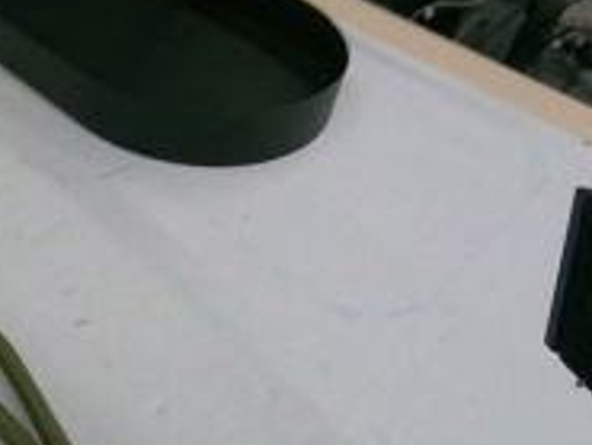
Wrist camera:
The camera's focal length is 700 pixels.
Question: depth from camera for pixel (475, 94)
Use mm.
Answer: Its depth is about 425 mm.

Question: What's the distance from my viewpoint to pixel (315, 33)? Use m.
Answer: It's about 0.389 m away.

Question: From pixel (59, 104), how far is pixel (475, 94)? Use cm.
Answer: Estimated: 23.7 cm.

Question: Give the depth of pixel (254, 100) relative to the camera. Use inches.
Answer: Approximately 14.1 in.

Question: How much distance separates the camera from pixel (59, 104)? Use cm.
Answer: Around 32.1 cm.

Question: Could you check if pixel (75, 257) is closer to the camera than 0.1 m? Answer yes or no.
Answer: no

